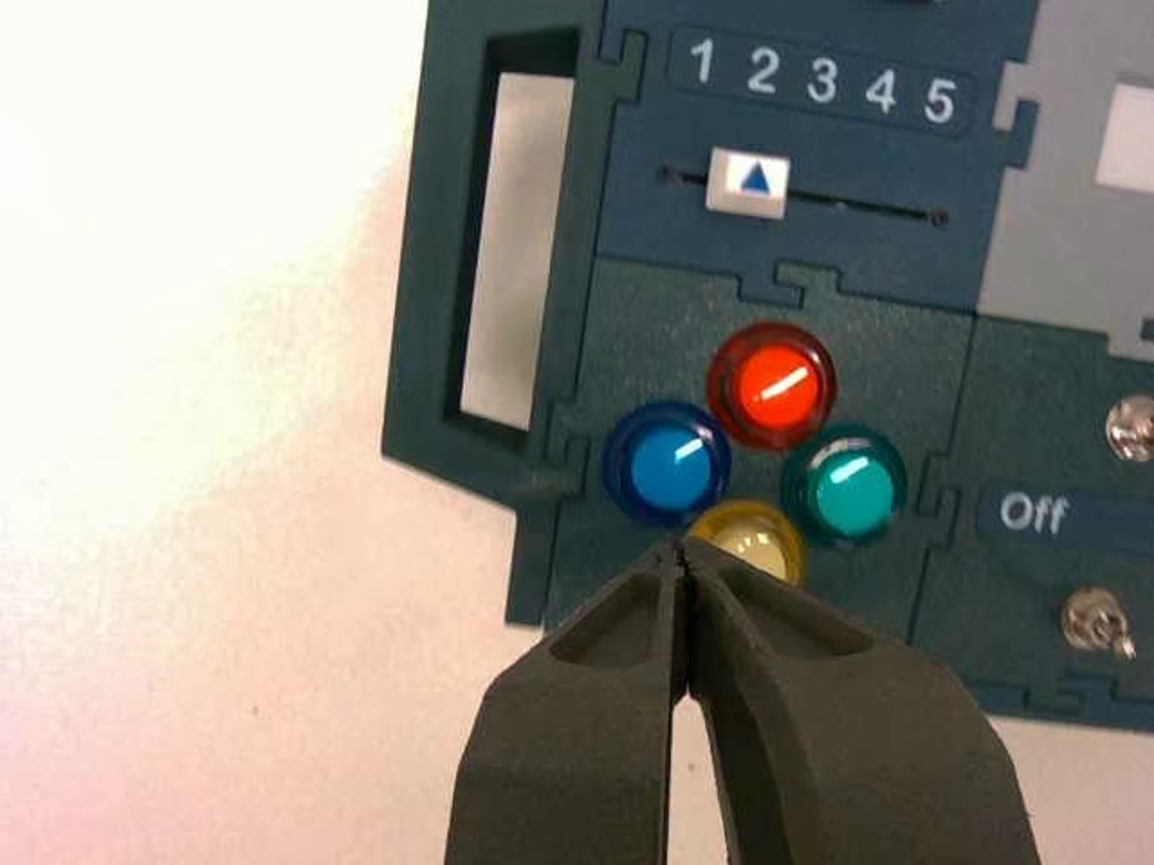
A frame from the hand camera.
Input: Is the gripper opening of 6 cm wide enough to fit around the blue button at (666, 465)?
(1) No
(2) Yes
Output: 2
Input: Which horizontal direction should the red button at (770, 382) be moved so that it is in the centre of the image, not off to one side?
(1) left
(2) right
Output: 1
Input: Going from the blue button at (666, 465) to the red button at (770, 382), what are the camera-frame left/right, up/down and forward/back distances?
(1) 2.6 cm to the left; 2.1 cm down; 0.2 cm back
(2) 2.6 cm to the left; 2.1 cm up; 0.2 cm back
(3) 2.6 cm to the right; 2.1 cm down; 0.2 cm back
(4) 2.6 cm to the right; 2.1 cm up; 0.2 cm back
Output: 4
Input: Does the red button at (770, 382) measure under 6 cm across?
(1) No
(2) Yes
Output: 2
